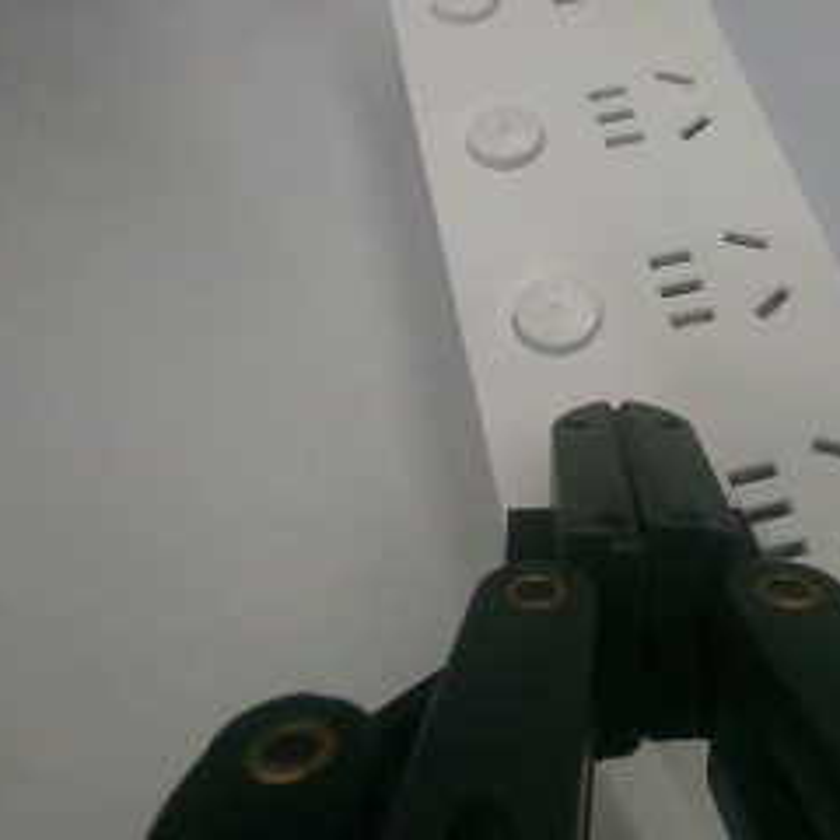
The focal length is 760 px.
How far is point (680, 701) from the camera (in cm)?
7.5
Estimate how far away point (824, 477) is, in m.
0.12
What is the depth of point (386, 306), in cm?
17.2
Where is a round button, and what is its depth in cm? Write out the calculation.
Position in the image: (558, 309)
Endpoints: (516, 316), (600, 316)
Span in pixels = 600 - 516 = 84 px
True span ≈ 1.4 cm
Depth = focal length · true span / span in pixels = 760 · 1.4 / 84 = 12.7 cm
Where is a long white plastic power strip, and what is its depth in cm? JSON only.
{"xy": [652, 288], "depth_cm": 13.3}
